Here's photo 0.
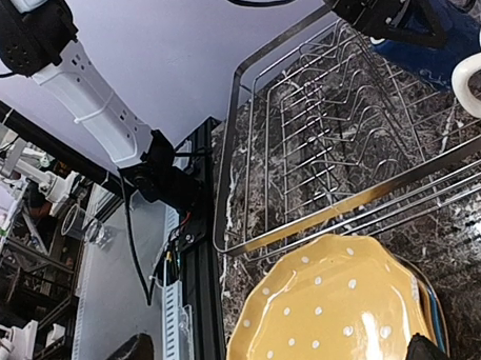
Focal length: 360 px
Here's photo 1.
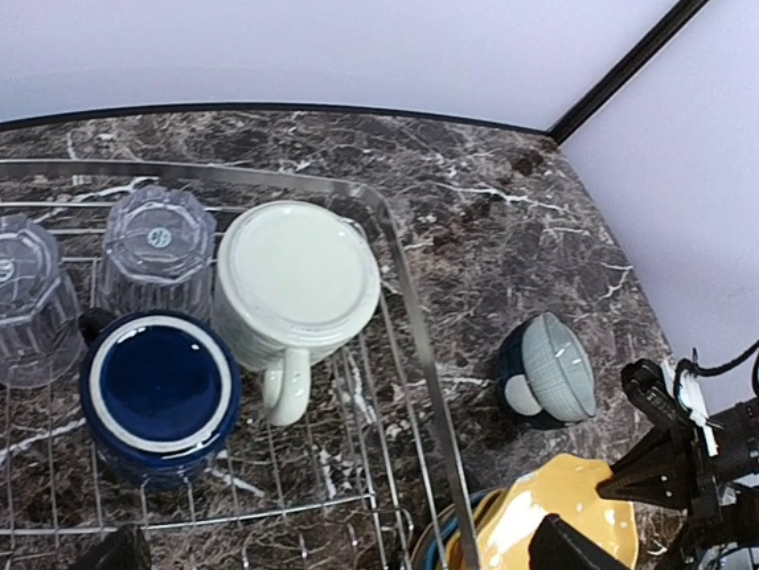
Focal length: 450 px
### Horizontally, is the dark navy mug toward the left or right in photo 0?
right

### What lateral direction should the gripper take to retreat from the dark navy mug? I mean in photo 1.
right

